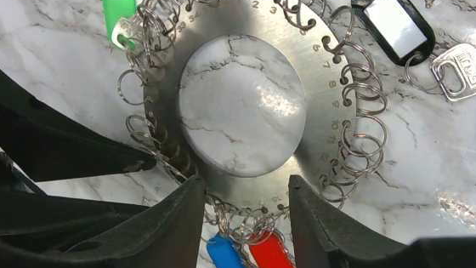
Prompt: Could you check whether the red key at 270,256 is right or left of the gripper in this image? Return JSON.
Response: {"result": "right"}

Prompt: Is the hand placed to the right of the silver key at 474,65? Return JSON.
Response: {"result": false}

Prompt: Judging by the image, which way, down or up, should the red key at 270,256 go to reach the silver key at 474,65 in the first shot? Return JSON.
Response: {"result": "up"}

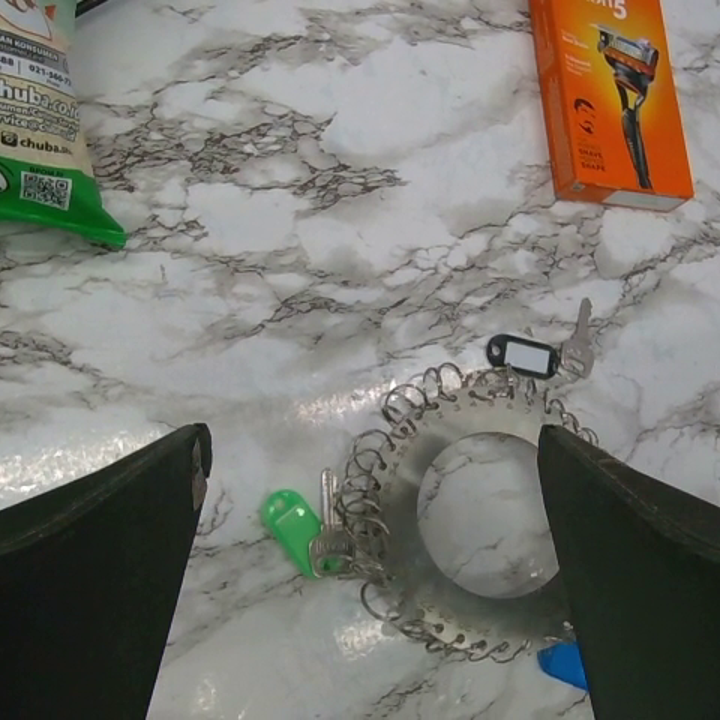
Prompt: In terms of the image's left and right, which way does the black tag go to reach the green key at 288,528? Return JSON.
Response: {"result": "left"}

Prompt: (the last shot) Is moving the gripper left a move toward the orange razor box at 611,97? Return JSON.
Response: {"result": false}

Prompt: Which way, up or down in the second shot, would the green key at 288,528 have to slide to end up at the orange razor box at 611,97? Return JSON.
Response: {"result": "up"}

